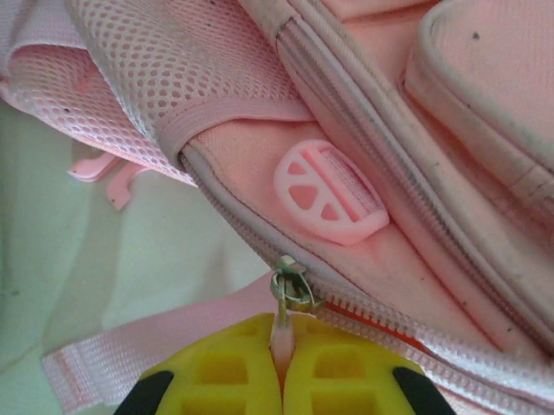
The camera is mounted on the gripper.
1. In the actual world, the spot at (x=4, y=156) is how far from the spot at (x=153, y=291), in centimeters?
~8.6 centimeters
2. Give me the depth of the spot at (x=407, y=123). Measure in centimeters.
The depth is 8.7 centimeters.
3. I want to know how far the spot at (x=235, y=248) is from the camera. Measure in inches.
6.6 inches from the camera.
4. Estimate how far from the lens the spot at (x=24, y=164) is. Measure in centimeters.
14.7 centimeters or so.
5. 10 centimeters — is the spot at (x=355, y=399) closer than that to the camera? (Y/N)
Y
